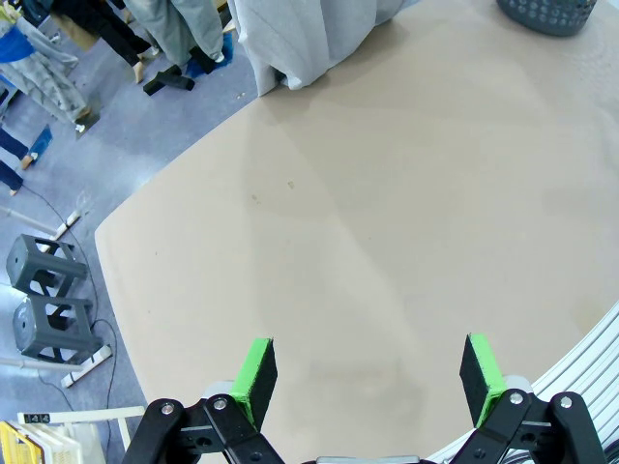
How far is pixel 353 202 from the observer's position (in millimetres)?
462

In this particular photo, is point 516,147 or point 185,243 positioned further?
point 185,243

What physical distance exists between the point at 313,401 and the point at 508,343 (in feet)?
0.81

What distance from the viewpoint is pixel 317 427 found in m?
0.39

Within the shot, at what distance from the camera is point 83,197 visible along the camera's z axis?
198.1 centimetres

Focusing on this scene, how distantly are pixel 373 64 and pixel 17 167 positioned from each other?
348.7 centimetres

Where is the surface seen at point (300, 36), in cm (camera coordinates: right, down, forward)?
(-1.2, -28.3, 44.0)

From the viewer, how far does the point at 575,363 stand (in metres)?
0.32

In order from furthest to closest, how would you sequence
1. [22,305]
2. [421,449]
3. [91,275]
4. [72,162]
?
[72,162], [91,275], [22,305], [421,449]

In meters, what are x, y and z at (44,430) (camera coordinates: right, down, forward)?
(-1.095, 0.803, 0.980)

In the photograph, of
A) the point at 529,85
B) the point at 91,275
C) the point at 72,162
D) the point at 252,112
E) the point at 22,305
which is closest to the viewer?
the point at 529,85

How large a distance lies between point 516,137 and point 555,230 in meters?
0.14

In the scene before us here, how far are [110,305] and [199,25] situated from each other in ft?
5.29

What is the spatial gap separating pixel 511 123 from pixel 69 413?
174.5 centimetres

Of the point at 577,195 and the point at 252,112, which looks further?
the point at 252,112

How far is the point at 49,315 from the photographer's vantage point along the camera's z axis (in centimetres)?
143.4

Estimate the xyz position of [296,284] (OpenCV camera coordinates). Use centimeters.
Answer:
(-1.6, 6.3, 45.5)

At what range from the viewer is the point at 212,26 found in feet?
5.50

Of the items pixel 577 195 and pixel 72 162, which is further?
pixel 72 162

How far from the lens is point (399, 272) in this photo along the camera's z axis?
419mm

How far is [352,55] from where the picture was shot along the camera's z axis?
53.5 centimetres

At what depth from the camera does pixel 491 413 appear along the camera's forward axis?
3.18 inches

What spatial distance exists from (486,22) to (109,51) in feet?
10.40
